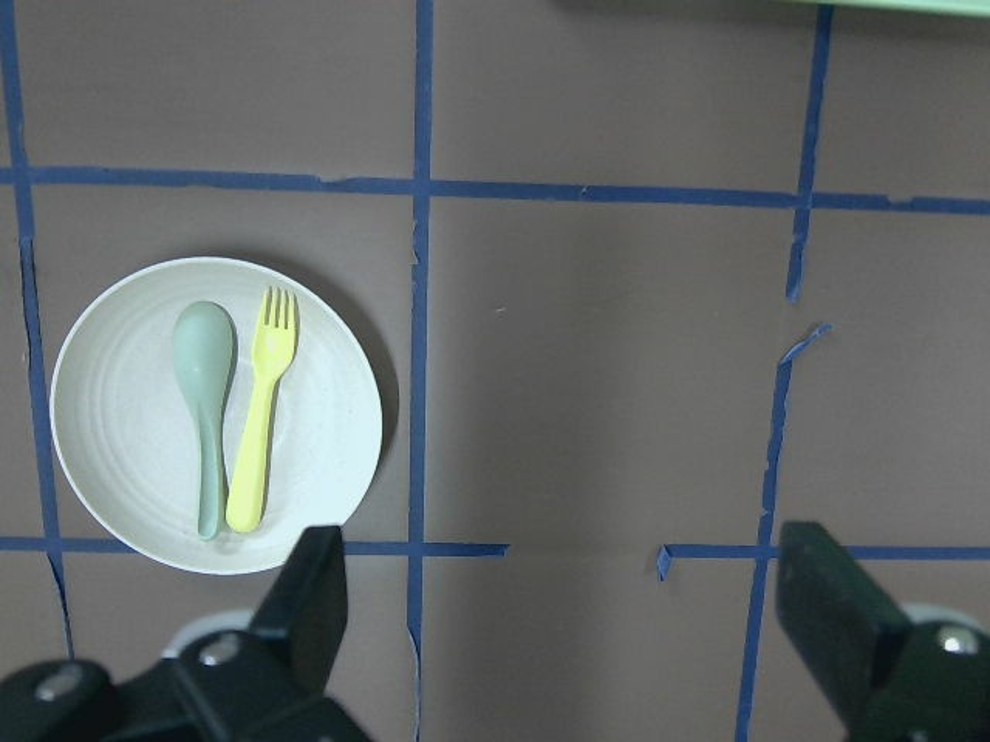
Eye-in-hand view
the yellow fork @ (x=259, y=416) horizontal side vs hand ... left
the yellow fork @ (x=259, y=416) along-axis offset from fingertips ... 0.283 metres
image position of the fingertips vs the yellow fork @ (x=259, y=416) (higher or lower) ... lower
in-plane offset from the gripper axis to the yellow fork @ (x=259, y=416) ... left: 0.173 metres / down: 0.051 metres
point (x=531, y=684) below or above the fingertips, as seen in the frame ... below
